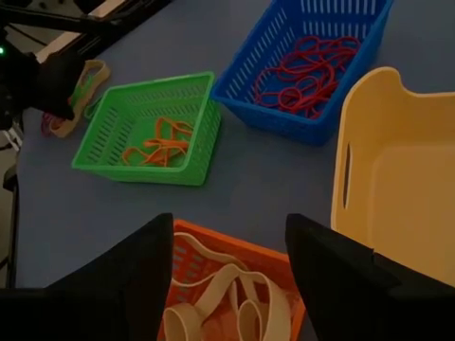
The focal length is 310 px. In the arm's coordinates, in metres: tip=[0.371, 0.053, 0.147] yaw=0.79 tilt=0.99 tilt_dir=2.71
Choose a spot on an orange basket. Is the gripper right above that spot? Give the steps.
Orange basket: pixel (268, 261)
Spot straight below the gripper: (316, 292)
Offset right in the picture ~ -0.020 m
Offset up in the picture ~ 0.014 m
Picture right, in the arm's axes = (cos(yaw), sin(yaw)) = (cos(0.79), sin(0.79)) = (0.704, 0.710)
Picture up, in the arm's axes = (-sin(yaw), cos(yaw)) = (-0.710, 0.704)
Move = offset right * picture right + offset up * picture up = -0.020 * (0.704, 0.710) + 0.014 * (-0.710, 0.704) = (-0.024, -0.004) m
New position = tip + move = (0.371, 0.053) + (-0.024, -0.004) = (0.347, 0.049) m
Distance to move = sqrt((-0.024)**2 + (-0.004)**2) = 0.024 m
Lined up (within 0.02 m)? 0.024 >= 0.02, so no
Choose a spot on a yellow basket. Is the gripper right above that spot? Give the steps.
Yellow basket: pixel (420, 189)
Spot straight below the gripper: (316, 292)
Offset right in the picture ~ 0.087 m
Offset up in the picture ~ 0.065 m
Picture right, in the arm's axes = (cos(yaw), sin(yaw)) = (cos(0.79), sin(0.79)) = (0.704, 0.710)
Picture up, in the arm's axes = (-sin(yaw), cos(yaw)) = (-0.710, 0.704)
Move = offset right * picture right + offset up * picture up = 0.087 * (0.704, 0.710) + 0.065 * (-0.710, 0.704) = (0.015, 0.108) m
New position = tip + move = (0.371, 0.053) + (0.015, 0.108) = (0.386, 0.161) m
Distance to move = sqrt(0.015**2 + 0.108**2) = 0.109 m
Lined up (within 0.02 m)? 0.109 >= 0.02, so no
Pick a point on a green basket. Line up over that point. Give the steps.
Green basket: pixel (171, 98)
Spot straight below the gripper: (316, 292)
Offset right in the picture ~ -0.114 m
Offset up in the picture ~ 0.212 m
Picture right, in the arm's axes = (cos(yaw), sin(yaw)) = (cos(0.79), sin(0.79)) = (0.704, 0.710)
Picture up, in the arm's axes = (-sin(yaw), cos(yaw)) = (-0.710, 0.704)
Move = offset right * picture right + offset up * picture up = -0.114 * (0.704, 0.710) + 0.212 * (-0.710, 0.704) = (-0.231, 0.068) m
New position = tip + move = (0.371, 0.053) + (-0.231, 0.068) = (0.140, 0.121) m
Distance to move = sqrt((-0.231)**2 + 0.068**2) = 0.241 m
Lined up before moving (within 0.02 m)? 0.241 >= 0.02, so no
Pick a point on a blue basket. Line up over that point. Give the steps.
Blue basket: pixel (331, 19)
Spot straight below the gripper: (316, 292)
Offset right in the picture ~ 0.066 m
Offset up in the picture ~ 0.254 m
Picture right, in the arm's axes = (cos(yaw), sin(yaw)) = (cos(0.79), sin(0.79)) = (0.704, 0.710)
Picture up, in the arm's axes = (-sin(yaw), cos(yaw)) = (-0.710, 0.704)
Move = offset right * picture right + offset up * picture up = 0.066 * (0.704, 0.710) + 0.254 * (-0.710, 0.704) = (-0.134, 0.226) m
New position = tip + move = (0.371, 0.053) + (-0.134, 0.226) = (0.237, 0.279) m
Distance to move = sqrt((-0.134)**2 + 0.226**2) = 0.263 m
Lined up before moving (within 0.02 m)? 0.263 >= 0.02, so no
